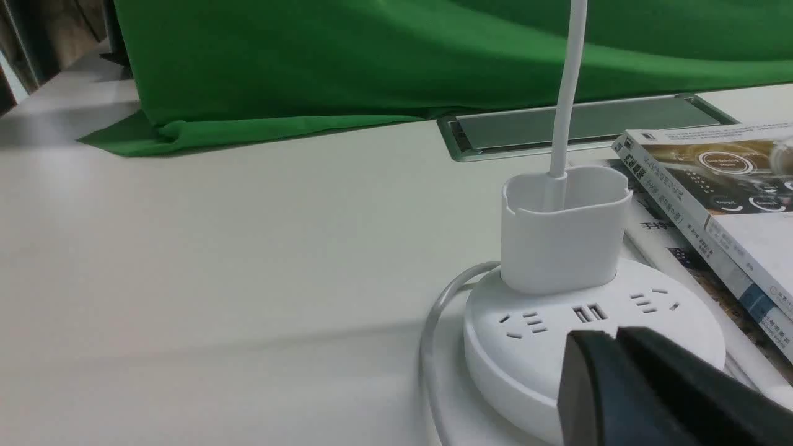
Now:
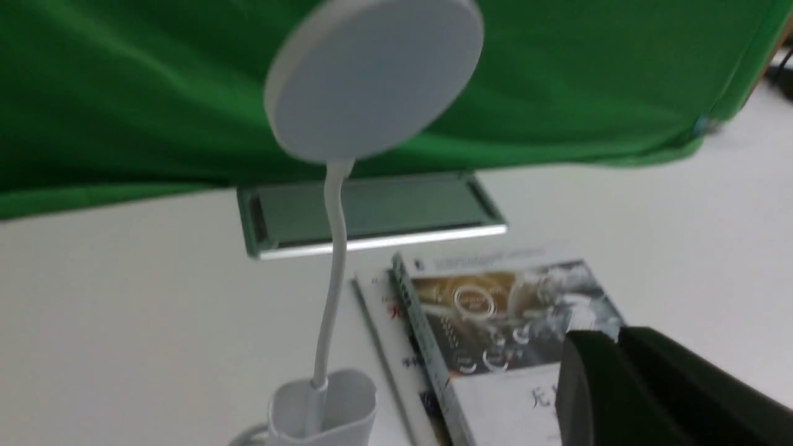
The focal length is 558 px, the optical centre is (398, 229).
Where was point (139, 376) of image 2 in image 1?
[357, 237]
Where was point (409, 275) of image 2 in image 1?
[638, 143]
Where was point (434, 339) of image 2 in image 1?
[682, 186]
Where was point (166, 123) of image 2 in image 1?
[375, 45]
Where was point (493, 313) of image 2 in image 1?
[753, 170]
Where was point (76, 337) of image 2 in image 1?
[299, 212]
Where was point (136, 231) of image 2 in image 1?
[348, 148]
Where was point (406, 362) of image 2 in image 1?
[646, 225]
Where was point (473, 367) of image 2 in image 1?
[739, 207]
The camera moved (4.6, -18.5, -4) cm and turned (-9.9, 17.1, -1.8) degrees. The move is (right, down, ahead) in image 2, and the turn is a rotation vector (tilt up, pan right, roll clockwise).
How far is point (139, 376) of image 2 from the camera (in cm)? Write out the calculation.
Same point in image 1: (357, 237)
Lens distortion: small
Without the rotation = (357, 237) rotated by (9.9, -17.1, 1.8) degrees = (180, 132)
Disparity in y = 132 − 376 = -244 px
Pixels from centre = 132 − 229 = -97 px
Depth = (focal length × move down − pixels from centre × move ahead) / disparity = (558 × (-18.5) − (-97) × (-4)) / (-244) = (-10323 − 388) / (-244) = -10711 / (-244) = 43.9 cm
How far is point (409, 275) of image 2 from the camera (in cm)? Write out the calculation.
Same point in image 1: (638, 143)
Lens distortion: small
Without the rotation = (638, 143) rotated by (9.9, -17.1, 1.8) degrees = (467, 56)
Disparity in y = 56 − 275 = -219 px
Pixels from centre = 56 − 229 = -173 px
Depth = (focal length × move down − pixels from centre × move ahead) / disparity = (558 × (-18.5) − (-173) × (-4)) / (-219) = (-10323 − 692) / (-219) = -11015 / (-219) = 50.3 cm
